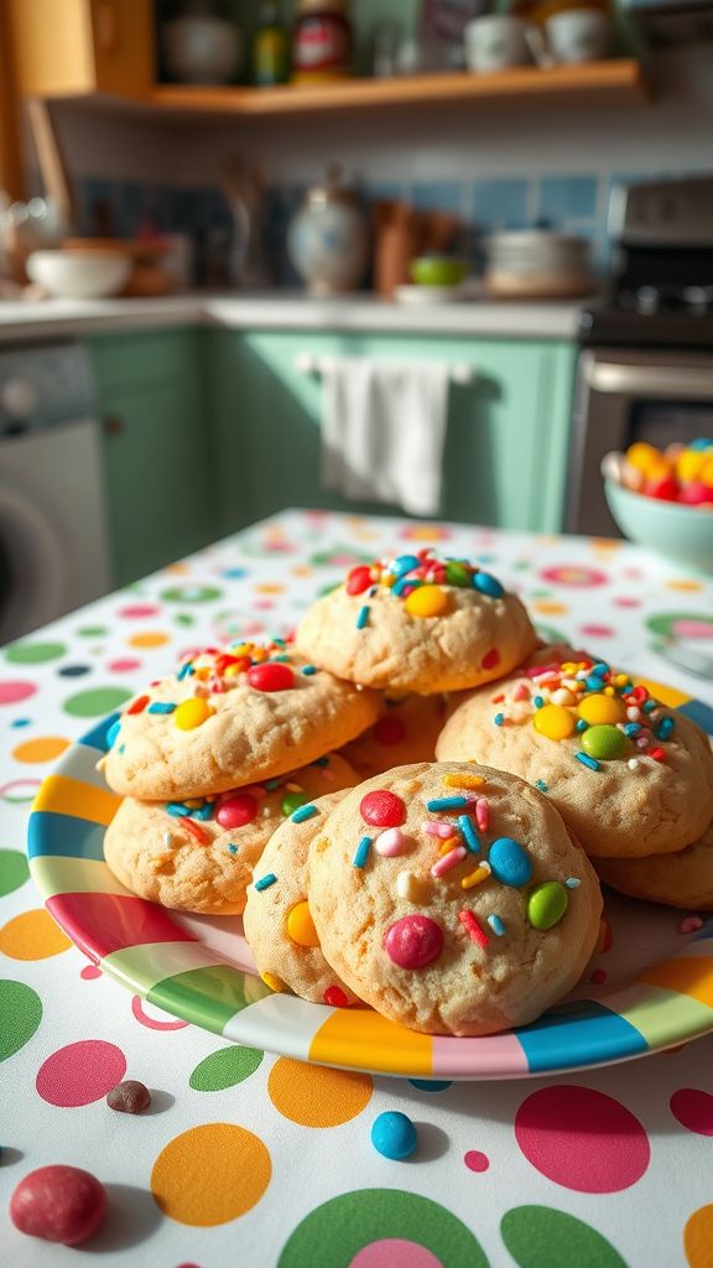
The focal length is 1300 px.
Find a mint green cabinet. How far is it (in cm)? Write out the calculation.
Pixel: (478, 424)
Edge pixels: (212, 414), (567, 431)
Span in pixels = √((567 − 212)² + (431 − 414)²) = 355 px
True span ≈ 84.3 cm
Depth = focal length × true span / span in pixels = 1300 × 84.3 / 355 = 308.7 cm
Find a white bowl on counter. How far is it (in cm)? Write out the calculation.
Pixel: (81, 273)
Edge pixels: (27, 270), (129, 274)
Span in pixels = √((129 − 27)² + (274 − 270)²) = 102 px
True span ≈ 23.3 cm
Depth = focal length × true span / span in pixels = 1300 × 23.3 / 102 = 297.0 cm
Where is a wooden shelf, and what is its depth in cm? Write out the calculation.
Pixel: (420, 93)
Edge pixels: (154, 104), (645, 82)
Span in pixels = √((645 − 154)² + (104 − 82)²) = 491 px
True span ≈ 118.0 cm
Depth = focal length × true span / span in pixels = 1300 × 118.0 / 491 = 312.4 cm
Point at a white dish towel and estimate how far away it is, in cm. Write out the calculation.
Pixel: (385, 430)
Edge pixels: (369, 357), (410, 514)
Span in pixels = √((410 − 369)² + (514 − 357)²) = 162 px
True span ≈ 38.7 cm
Depth = focal length × true span / span in pixels = 1300 × 38.7 / 162 = 310.6 cm
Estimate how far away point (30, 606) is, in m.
2.792
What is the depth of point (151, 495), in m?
3.164
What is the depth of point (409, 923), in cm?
123.3
